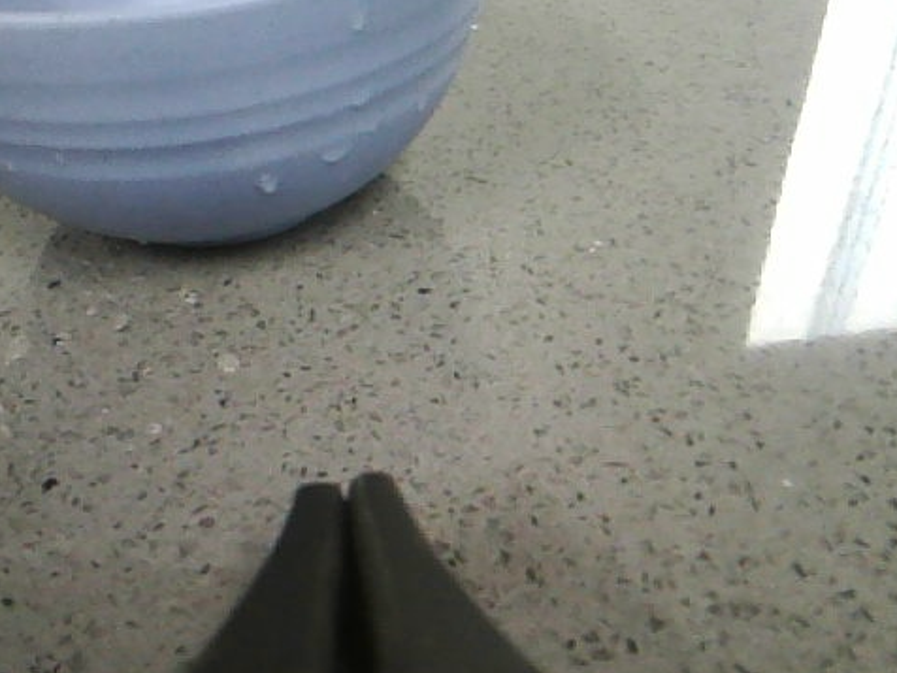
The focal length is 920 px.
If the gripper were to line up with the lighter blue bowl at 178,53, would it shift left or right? left
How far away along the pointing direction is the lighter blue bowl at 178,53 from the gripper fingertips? 6.6 centimeters
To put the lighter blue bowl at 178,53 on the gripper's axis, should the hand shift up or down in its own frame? up
